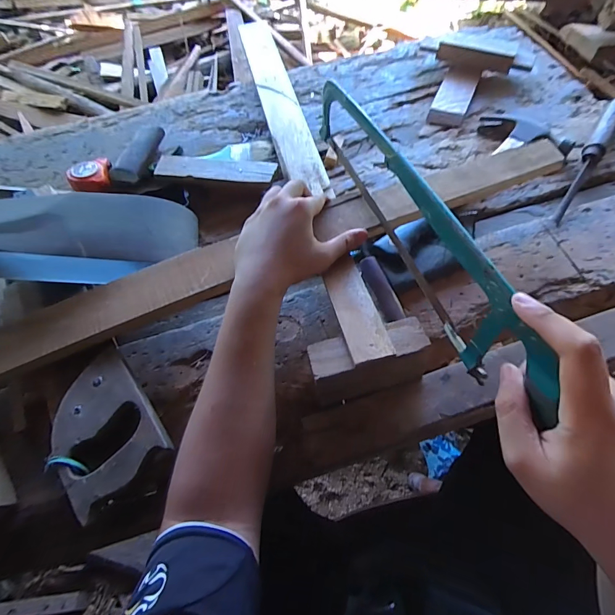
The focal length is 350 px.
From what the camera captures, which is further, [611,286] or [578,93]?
[578,93]

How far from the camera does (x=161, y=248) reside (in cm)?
44.4

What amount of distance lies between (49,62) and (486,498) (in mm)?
1950

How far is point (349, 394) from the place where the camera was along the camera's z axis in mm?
392

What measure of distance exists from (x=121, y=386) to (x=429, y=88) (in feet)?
2.207

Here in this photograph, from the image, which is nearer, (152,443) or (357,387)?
(152,443)

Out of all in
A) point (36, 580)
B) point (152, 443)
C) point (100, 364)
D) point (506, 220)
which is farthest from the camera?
point (36, 580)

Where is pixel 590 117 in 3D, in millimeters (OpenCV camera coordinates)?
(447, -300, 555)

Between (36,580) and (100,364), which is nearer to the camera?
(100,364)

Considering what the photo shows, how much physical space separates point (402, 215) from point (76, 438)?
1.369 ft

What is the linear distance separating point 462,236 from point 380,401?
196 millimetres

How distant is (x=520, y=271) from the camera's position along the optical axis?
43.9 centimetres

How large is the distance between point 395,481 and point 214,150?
36.68 inches

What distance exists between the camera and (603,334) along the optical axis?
39.1 centimetres

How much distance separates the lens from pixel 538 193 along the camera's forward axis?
499mm

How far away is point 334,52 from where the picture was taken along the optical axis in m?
1.801

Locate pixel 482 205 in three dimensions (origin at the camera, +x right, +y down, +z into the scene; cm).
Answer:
(24.8, -14.5, 49.8)

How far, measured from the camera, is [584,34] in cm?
105.2

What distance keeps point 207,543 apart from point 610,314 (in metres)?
0.477

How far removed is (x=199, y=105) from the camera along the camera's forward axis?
642 millimetres

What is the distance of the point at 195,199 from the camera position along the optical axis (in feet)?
1.702

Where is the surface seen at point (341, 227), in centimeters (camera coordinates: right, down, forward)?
(3.9, -9.3, 41.0)

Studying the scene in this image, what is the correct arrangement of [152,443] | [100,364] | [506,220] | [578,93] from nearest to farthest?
1. [152,443]
2. [100,364]
3. [506,220]
4. [578,93]
